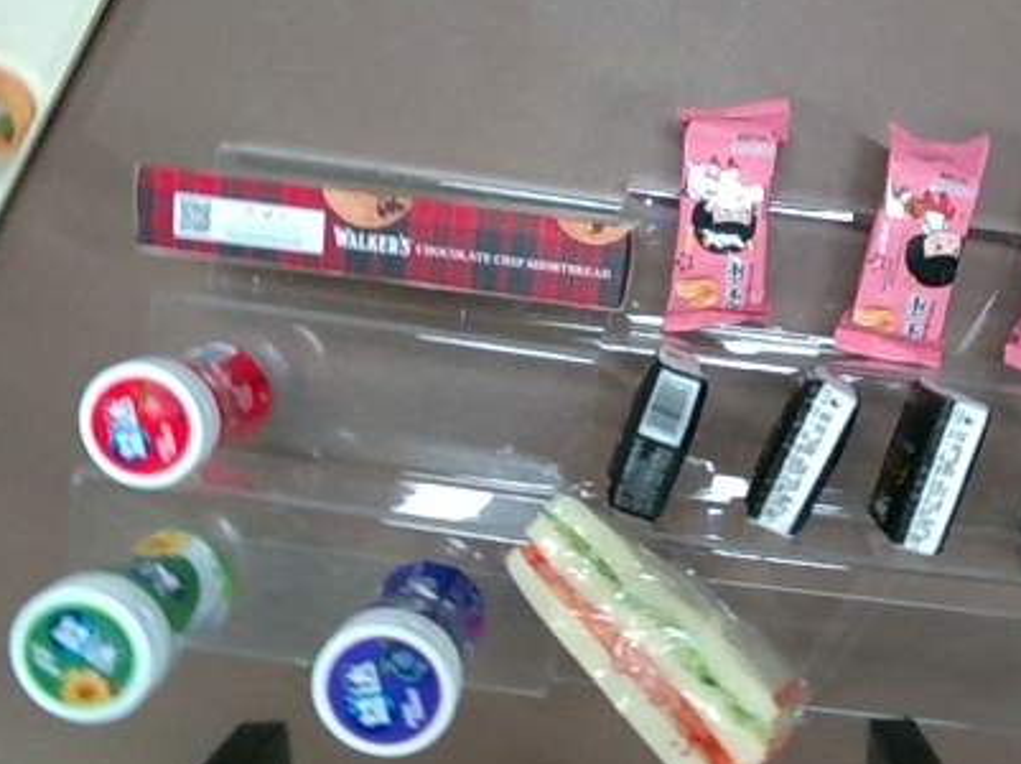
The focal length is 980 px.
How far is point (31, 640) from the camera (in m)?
0.37
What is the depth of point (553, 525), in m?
0.43
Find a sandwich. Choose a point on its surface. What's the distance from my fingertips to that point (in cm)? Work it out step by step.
Where the fingertips would meet: pixel (588, 731), depth ≈ 15.5 cm
Sandwich: pixel (698, 683), depth ≈ 36.9 cm
Forward = object depth - fingertip depth = 36.9 - 15.5 = 21.4 cm
Right of the fingertips ≈ 2.8 cm
Down from the fingertips ≈ 5.6 cm
Distance = √(forward² + right² + down²) = √(21.4² + 2.8² + 5.6²) = 22.3 cm
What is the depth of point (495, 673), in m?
0.46
